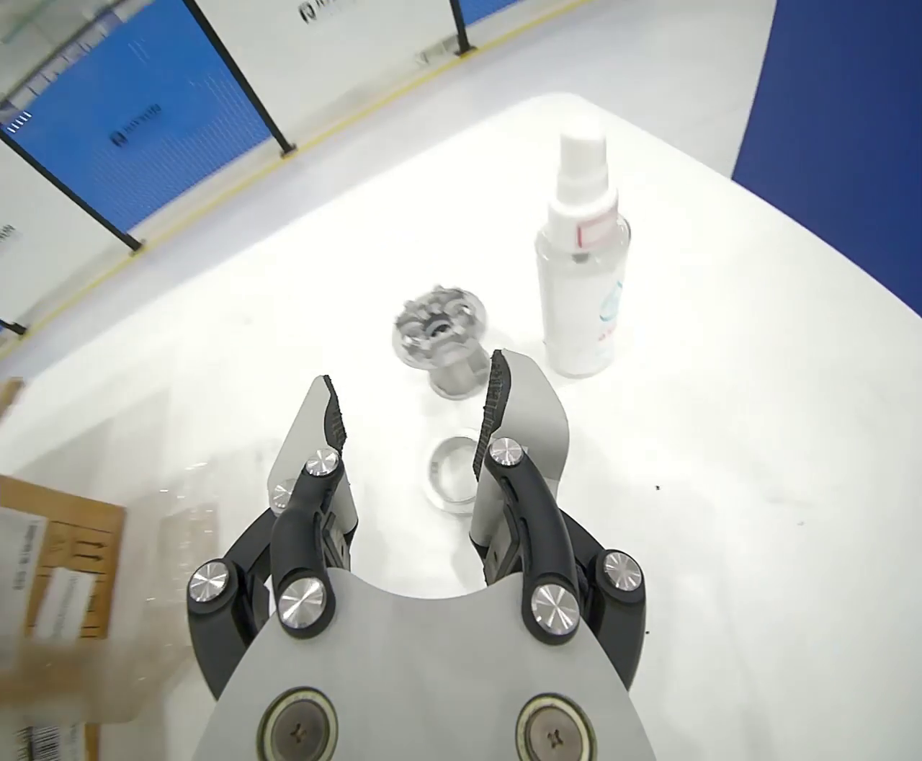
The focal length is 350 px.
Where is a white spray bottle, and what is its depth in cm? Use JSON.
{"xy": [584, 241], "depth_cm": 13.3}
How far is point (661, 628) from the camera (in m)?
0.140
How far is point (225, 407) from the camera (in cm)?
30.9
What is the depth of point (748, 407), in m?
0.170
